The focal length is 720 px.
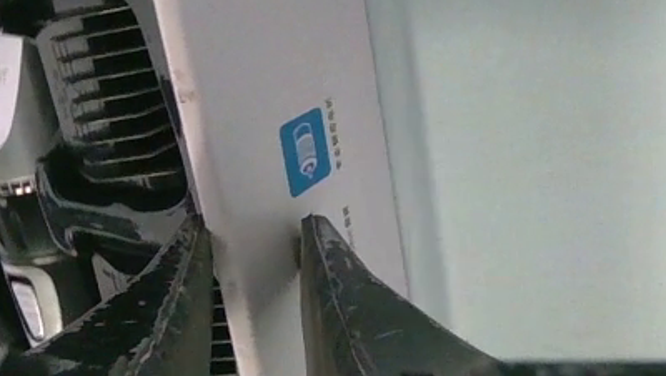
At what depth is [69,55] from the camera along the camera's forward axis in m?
0.158

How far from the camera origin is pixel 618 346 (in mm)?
167

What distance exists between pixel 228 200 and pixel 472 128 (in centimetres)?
6.2

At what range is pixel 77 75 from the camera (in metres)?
0.158

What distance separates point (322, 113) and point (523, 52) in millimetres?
44

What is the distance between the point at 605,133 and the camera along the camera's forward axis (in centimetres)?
15.0

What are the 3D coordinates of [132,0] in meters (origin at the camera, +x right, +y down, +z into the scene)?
(-0.039, -0.037, 0.135)

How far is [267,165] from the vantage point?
141mm

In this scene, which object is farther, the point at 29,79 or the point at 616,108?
the point at 29,79

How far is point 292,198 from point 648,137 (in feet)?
0.233

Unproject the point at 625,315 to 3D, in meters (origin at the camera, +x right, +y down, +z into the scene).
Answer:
(0.063, 0.027, 0.163)

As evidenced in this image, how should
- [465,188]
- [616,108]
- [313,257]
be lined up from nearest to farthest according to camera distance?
[313,257], [616,108], [465,188]

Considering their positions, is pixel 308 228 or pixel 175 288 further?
pixel 308 228

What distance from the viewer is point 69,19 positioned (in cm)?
15.3

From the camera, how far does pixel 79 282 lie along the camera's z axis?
190 mm

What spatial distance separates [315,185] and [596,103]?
0.059 meters

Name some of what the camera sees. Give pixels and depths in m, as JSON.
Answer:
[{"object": "comb attachment", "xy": [117, 85], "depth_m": 0.151}]

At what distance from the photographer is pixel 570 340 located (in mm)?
173
